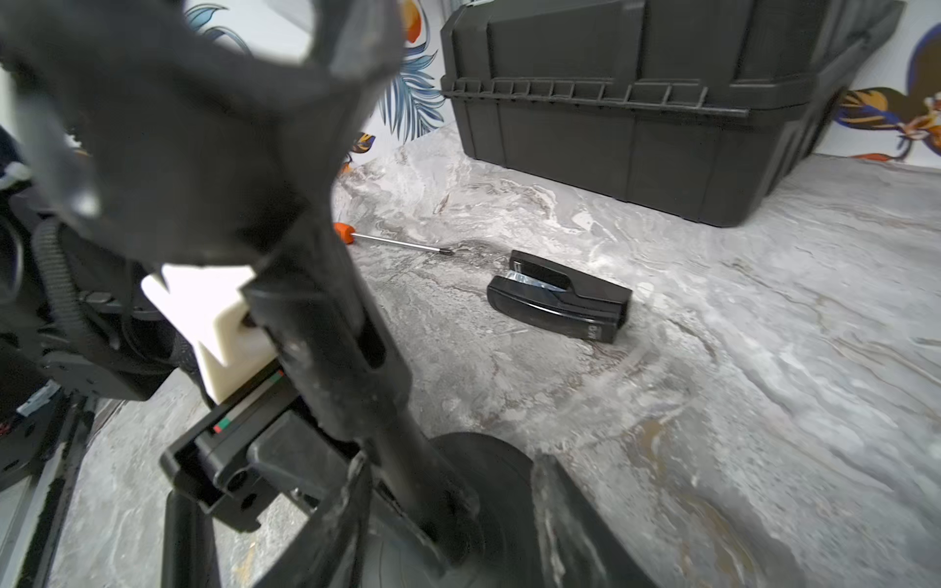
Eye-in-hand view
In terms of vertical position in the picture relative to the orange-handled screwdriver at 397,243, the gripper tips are further down.
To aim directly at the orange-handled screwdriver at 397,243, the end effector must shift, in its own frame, down.
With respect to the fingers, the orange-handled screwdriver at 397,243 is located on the left.
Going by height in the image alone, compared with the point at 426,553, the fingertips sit higher.
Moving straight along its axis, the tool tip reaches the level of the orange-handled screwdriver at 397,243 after 31.8 cm.
